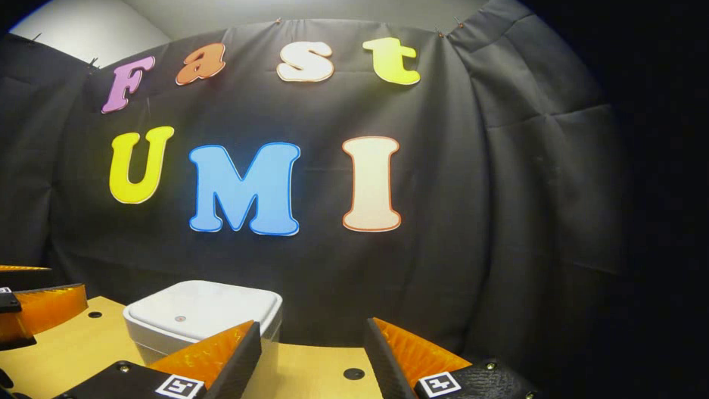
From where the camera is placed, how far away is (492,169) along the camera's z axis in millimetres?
694

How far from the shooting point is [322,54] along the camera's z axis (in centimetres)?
71.8

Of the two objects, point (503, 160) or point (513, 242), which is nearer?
point (513, 242)

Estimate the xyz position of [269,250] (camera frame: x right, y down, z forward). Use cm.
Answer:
(-23.6, 16.1, 63.5)

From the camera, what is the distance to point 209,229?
24.16 inches

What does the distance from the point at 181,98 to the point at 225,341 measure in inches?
35.43

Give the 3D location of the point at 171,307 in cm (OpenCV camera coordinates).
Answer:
(-24.9, 16.7, 23.0)

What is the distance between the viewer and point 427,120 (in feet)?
2.413

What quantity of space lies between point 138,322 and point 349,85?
33.34 inches

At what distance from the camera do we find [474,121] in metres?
0.744

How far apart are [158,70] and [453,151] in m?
1.171

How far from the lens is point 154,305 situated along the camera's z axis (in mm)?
220

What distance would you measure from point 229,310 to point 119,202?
718 millimetres

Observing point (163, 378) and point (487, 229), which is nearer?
point (163, 378)

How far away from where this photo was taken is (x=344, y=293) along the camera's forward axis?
25.66 inches

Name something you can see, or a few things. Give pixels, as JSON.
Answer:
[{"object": "bin", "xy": [198, 337]}]

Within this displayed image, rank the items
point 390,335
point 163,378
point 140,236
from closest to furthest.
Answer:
point 163,378, point 390,335, point 140,236

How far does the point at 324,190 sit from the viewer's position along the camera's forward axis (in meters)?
0.672
